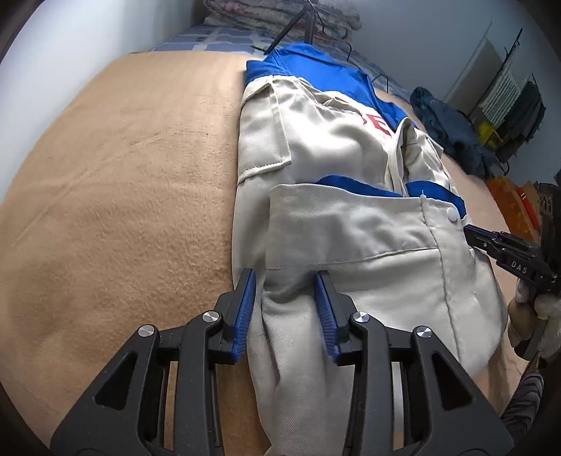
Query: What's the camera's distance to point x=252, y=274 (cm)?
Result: Its depth is about 11.4 centimeters.
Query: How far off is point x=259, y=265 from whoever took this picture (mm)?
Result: Roughly 123 millimeters.
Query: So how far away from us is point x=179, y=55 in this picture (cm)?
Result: It's 30.7 centimeters away.
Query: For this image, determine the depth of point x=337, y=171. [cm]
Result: 16.3 centimeters.
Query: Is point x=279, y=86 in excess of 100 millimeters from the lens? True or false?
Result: true
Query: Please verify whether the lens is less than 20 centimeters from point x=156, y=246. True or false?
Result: true
